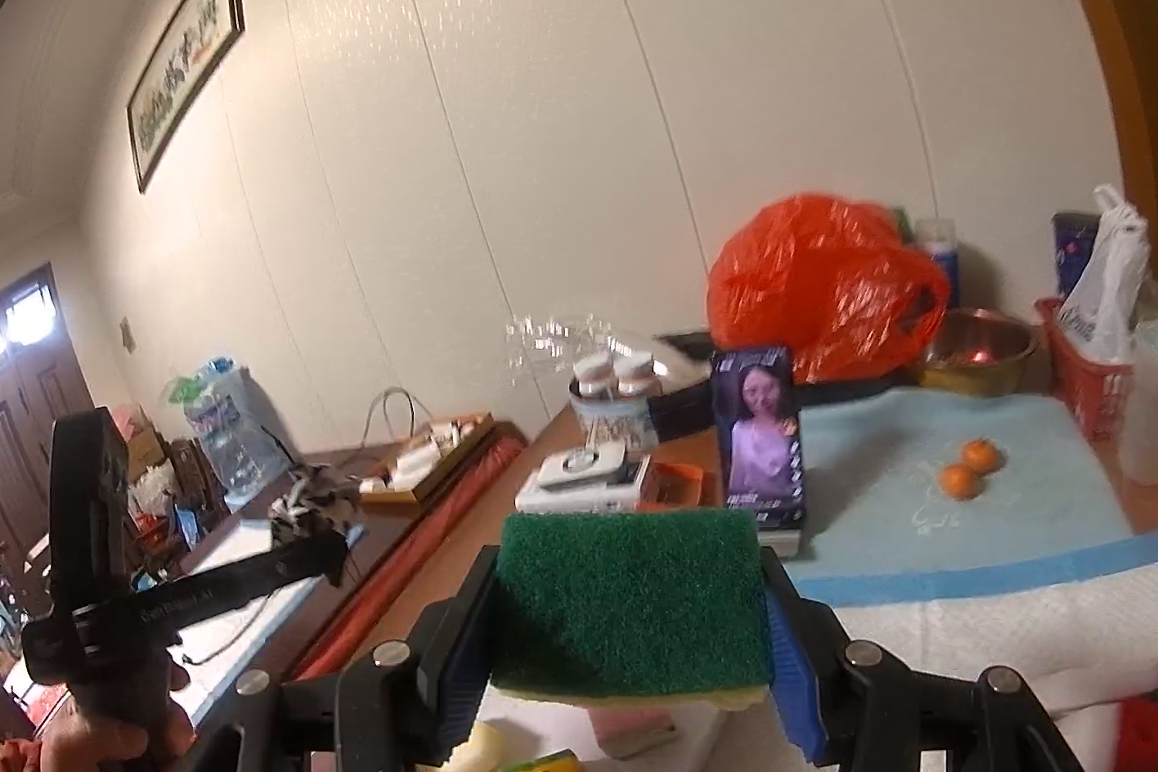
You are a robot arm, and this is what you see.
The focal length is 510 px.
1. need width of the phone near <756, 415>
7.2 centimetres
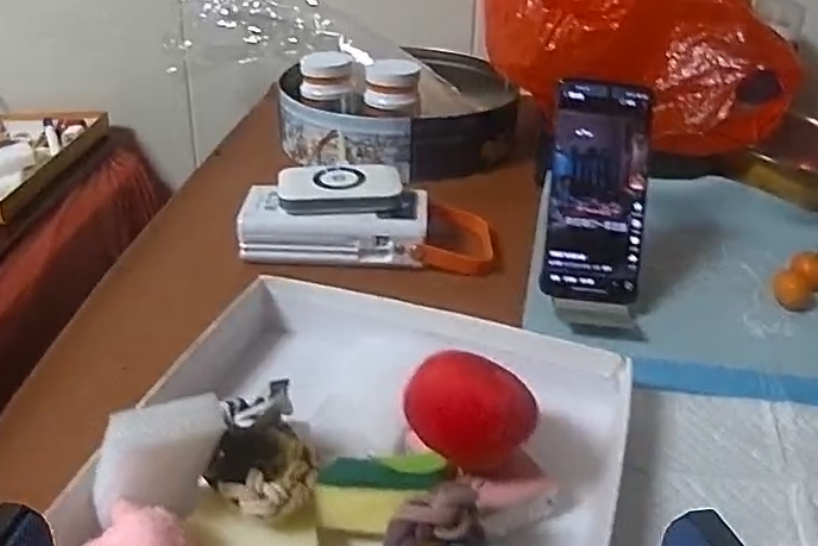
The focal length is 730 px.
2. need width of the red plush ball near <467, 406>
6.2 centimetres
